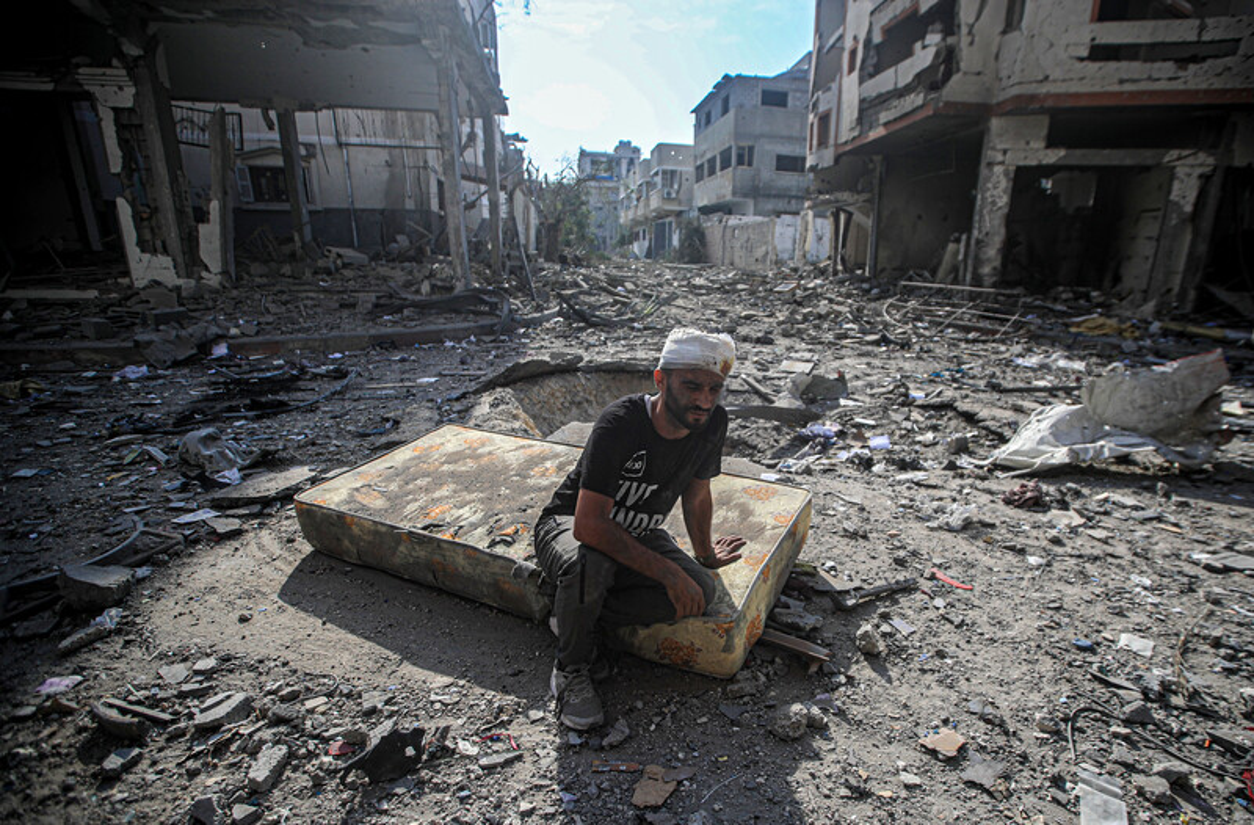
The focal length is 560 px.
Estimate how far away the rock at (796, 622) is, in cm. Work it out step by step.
Edge pixels: (770, 617), (822, 624)
Real span: about 21.5 cm
Span in the image = sqrt((822 - 770)^2 + (624 - 617)^2) = 52 px
Distance = focal length * real span / span in the image = 560 * 21.5 / 52 = 231.5 cm
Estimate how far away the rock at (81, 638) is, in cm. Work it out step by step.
Edge pixels: (57, 652), (111, 626)
Real span: about 23.0 cm
Span in the image = sqrt((111 - 57)^2 + (652 - 626)^2) = 60 px
Distance = focal length * real span / span in the image = 560 * 23.0 / 60 = 214.7 cm
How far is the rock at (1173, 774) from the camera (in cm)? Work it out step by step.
Edge pixels: (1151, 770), (1190, 775)
Real span: about 11.7 cm
Span in the image = sqrt((1190 - 1151)^2 + (775 - 770)^2) = 39 px
Distance = focal length * real span / span in the image = 560 * 11.7 / 39 = 168.0 cm
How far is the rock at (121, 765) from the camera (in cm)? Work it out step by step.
Edge pixels: (101, 776), (140, 748)
Real span: about 14.1 cm
Span in the image = sqrt((140 - 101)^2 + (776 - 748)^2) = 48 px
Distance = focal length * real span / span in the image = 560 * 14.1 / 48 = 164.5 cm
